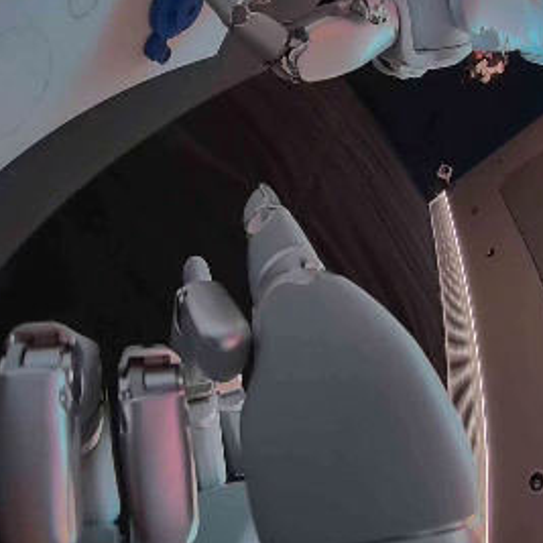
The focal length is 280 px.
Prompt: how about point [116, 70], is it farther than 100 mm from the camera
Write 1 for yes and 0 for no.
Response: 1

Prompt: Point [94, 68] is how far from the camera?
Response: Approx. 178 mm

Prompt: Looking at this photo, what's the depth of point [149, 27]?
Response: Approx. 203 mm

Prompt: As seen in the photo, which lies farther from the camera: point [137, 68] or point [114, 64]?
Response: Point [137, 68]

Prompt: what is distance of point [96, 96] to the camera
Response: Approx. 203 mm

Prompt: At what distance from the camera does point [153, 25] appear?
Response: Approx. 198 mm

